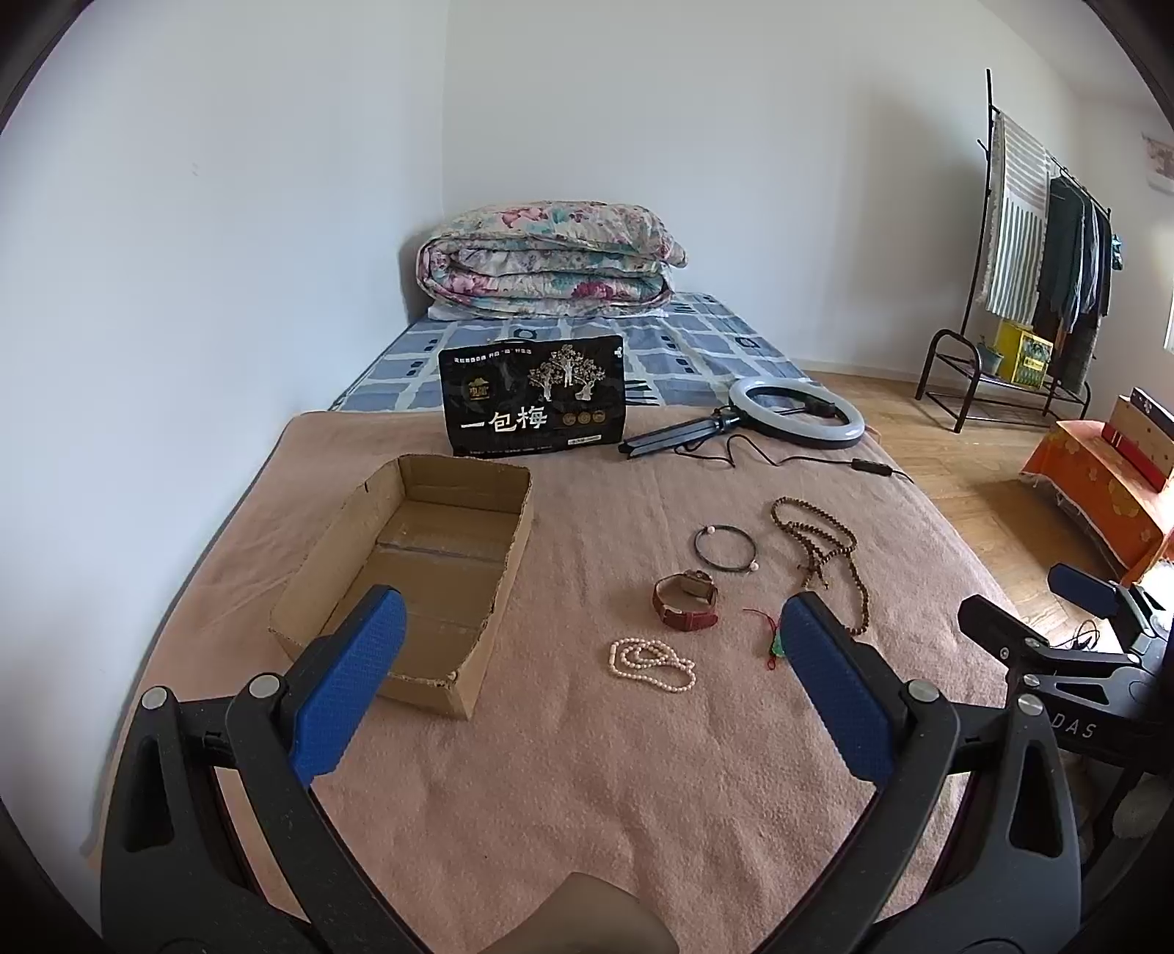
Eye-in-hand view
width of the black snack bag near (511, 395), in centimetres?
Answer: about 15 cm
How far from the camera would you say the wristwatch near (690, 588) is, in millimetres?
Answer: about 403 mm
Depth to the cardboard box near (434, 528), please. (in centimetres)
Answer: about 46 cm
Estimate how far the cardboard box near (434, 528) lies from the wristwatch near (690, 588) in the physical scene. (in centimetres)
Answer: about 27 cm
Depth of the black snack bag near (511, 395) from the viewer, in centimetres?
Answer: about 56 cm
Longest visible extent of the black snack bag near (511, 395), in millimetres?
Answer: about 234 mm
